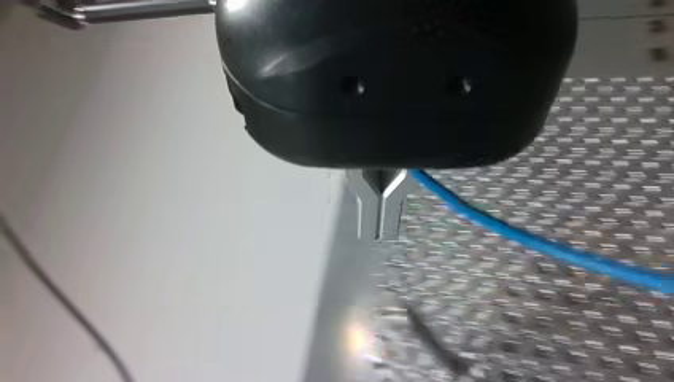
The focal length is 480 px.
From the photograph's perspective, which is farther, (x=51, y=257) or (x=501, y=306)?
(x=51, y=257)

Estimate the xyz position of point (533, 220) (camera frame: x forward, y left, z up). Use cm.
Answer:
(37.3, -14.7, -1.1)

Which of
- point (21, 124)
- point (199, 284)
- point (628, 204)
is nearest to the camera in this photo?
point (628, 204)

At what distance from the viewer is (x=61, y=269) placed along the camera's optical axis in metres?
0.529

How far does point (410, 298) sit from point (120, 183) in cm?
37.2

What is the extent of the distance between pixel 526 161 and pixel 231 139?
312 millimetres

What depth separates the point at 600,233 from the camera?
354 millimetres

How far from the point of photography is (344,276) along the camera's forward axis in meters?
0.403

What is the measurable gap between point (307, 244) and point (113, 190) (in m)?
0.267

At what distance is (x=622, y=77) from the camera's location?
401 millimetres

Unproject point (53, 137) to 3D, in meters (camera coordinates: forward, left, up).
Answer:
(0.637, 0.380, 0.090)

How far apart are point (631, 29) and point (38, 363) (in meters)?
0.639

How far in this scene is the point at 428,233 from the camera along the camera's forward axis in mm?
396

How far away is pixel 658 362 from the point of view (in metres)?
0.309

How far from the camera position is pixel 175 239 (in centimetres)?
49.2

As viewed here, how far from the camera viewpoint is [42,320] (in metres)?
0.507

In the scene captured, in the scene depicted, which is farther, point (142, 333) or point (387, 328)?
point (142, 333)

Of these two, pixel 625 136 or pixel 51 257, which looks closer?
pixel 625 136

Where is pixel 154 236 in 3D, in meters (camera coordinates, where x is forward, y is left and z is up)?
(0.504, 0.195, -0.031)

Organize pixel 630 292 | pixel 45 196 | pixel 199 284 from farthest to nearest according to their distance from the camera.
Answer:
pixel 45 196
pixel 199 284
pixel 630 292

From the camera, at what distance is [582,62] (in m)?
0.418

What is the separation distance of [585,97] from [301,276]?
0.928 ft

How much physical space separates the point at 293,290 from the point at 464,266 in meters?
0.147
